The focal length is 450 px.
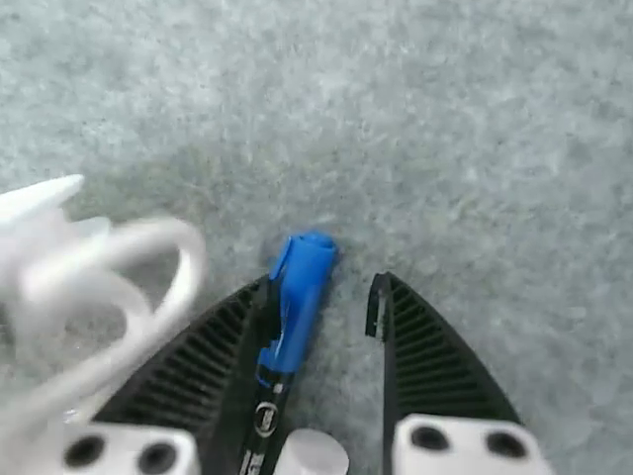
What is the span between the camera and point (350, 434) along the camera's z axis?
135 mm

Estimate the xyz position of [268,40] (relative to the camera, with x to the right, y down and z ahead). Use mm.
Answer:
(-11, -50, 119)

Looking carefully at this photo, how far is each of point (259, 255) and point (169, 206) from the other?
30mm

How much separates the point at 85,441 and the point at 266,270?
0.07 meters

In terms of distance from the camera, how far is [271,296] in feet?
0.38

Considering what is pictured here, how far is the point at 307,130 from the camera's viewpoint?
0.12 meters

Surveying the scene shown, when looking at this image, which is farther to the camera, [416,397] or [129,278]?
[129,278]

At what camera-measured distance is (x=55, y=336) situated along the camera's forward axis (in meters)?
0.14

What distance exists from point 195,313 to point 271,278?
0.03 meters

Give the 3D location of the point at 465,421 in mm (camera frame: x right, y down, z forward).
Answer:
(27, 33, 79)

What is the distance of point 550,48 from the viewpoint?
0.364 ft

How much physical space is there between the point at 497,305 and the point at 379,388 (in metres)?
0.04

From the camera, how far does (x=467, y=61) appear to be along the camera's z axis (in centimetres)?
11.4

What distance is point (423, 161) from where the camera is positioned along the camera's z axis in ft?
0.39

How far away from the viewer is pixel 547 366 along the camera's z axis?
4.88 inches

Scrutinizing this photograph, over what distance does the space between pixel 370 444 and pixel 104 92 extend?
0.419 feet

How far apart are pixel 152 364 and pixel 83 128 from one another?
2.93 inches

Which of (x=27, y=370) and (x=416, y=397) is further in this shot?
(x=27, y=370)

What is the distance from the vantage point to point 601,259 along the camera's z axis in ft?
0.39

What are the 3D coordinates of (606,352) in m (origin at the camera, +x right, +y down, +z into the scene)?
(0.080, 0.033, 0.121)
